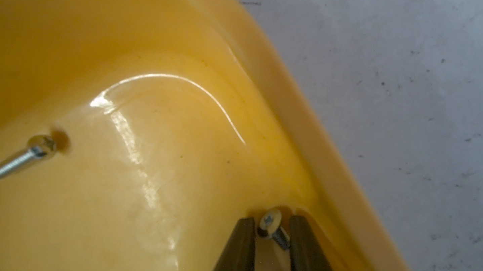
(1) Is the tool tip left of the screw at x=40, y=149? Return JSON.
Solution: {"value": false}
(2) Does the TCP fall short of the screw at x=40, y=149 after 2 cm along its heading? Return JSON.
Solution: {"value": false}
